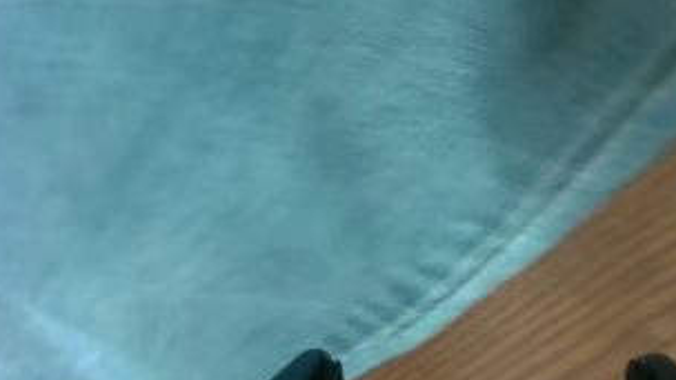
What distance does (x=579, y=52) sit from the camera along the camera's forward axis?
11.8 cm

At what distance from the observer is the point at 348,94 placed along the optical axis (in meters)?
0.149

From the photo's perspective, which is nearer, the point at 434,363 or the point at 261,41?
the point at 261,41

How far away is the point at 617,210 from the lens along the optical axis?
144 mm

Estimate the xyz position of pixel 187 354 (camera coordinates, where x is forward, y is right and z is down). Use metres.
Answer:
(0.282, -0.052, 0.059)

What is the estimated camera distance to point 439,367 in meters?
0.226

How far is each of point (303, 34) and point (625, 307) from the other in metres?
0.100

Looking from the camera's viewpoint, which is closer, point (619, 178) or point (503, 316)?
point (619, 178)

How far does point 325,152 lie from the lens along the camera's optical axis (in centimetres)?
16.6

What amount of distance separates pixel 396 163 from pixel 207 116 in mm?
45

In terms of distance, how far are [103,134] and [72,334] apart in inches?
5.28

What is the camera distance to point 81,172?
213mm

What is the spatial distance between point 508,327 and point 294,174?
0.236 ft

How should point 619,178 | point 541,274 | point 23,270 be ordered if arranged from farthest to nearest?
point 23,270 → point 541,274 → point 619,178

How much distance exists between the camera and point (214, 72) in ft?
0.525

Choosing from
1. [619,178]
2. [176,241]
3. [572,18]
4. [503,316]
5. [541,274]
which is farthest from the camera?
[176,241]

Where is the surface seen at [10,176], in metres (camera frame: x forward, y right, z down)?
(0.230, -0.092, -0.005)

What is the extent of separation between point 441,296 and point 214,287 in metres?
0.077

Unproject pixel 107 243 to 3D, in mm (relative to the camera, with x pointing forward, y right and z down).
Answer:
(240, -68, 16)

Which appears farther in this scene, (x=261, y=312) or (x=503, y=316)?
(x=261, y=312)

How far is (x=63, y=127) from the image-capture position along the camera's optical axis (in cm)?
19.9

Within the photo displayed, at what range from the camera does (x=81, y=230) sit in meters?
0.240

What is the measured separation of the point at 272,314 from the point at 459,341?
0.062 meters
